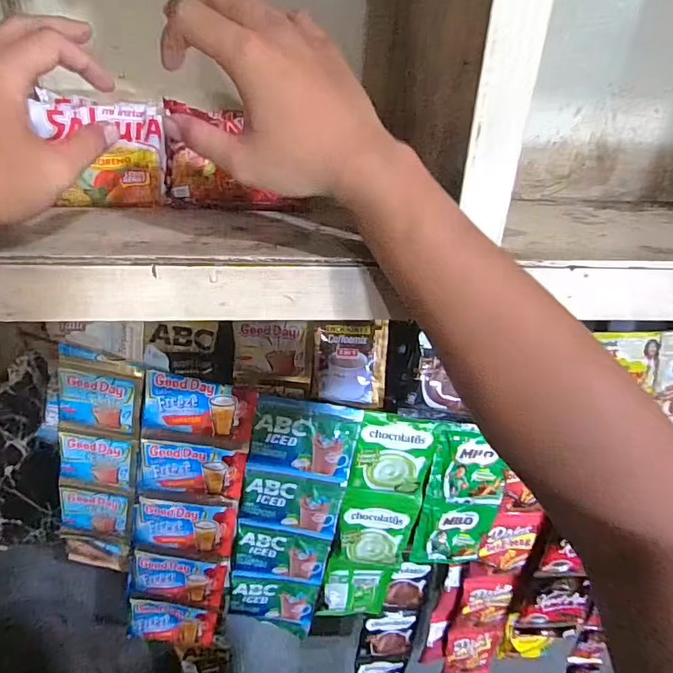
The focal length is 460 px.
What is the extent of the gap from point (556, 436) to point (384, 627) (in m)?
0.61

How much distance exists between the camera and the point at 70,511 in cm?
53.1

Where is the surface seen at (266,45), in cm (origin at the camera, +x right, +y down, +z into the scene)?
(-3.8, -15.5, 24.8)

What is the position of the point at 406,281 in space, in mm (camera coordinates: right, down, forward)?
(39, -31, 265)

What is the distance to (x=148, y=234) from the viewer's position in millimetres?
330

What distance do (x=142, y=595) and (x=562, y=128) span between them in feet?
2.46

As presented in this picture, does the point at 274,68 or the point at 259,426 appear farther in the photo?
the point at 259,426

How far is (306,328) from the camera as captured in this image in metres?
0.48

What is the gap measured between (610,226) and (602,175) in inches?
6.01

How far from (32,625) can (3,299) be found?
0.85m

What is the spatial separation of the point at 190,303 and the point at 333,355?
20.6 centimetres

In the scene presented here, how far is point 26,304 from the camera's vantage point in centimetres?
28.9

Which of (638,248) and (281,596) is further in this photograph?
(281,596)

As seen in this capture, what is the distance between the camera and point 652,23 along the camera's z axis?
484mm

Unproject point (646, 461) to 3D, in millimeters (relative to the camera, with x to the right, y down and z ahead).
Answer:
(144, 59, 225)

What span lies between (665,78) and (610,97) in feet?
0.19

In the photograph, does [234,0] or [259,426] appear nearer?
[234,0]

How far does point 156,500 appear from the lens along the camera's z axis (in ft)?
1.75

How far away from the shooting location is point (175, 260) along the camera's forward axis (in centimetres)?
29.0

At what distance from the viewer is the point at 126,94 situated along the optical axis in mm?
453

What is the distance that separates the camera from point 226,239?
33.1 centimetres

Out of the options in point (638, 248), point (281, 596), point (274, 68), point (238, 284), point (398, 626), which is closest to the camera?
point (274, 68)

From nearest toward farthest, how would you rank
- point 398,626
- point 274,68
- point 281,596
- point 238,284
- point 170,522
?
point 274,68 → point 238,284 → point 170,522 → point 281,596 → point 398,626
